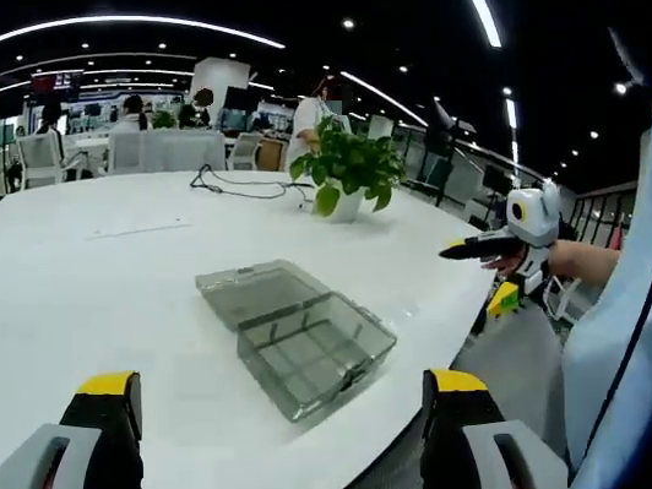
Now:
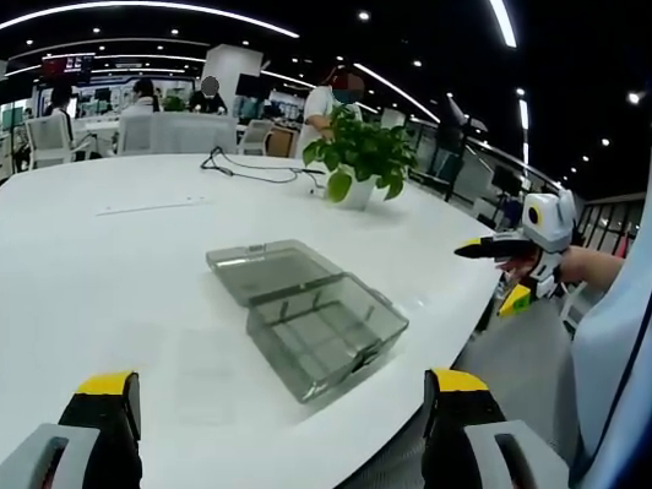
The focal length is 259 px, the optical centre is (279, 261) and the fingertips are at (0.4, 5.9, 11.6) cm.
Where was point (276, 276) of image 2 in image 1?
[264, 299]
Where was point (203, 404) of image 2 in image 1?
[196, 426]
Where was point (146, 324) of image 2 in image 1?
[138, 349]
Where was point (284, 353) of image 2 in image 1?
[273, 376]
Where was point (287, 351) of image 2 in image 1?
[275, 374]
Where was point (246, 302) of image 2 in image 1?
[236, 326]
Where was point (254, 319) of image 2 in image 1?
[243, 343]
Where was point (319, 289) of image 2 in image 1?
[307, 310]
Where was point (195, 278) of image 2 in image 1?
[185, 303]
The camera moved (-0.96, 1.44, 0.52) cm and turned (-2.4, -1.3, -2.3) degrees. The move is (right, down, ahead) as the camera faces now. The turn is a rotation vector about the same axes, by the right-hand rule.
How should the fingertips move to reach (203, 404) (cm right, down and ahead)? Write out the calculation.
Same point in image 1: (196, 426)
Lens distortion: too large to triangulate
Estimated depth ≈ 19.6 cm
Right of the camera ≈ -6.7 cm
Down from the camera ≈ 12.6 cm
Offset = (right, down, depth) - fingertips = (-6.7, 12.6, 19.6) - (0.4, 5.9, 11.6) = (-7.1, 6.7, 8.0) cm
Between the fingers? no
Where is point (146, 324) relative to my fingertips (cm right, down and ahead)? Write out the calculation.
Same point in image 1: (138, 349)
Lens distortion: too large to triangulate
Estimated depth ≈ 25.5 cm
Right of the camera ≈ -14.9 cm
Down from the camera ≈ 7.0 cm
Offset = (right, down, depth) - fingertips = (-14.9, 7.0, 25.5) - (0.4, 5.9, 11.6) = (-15.3, 1.1, 13.9) cm
Between the fingers? no
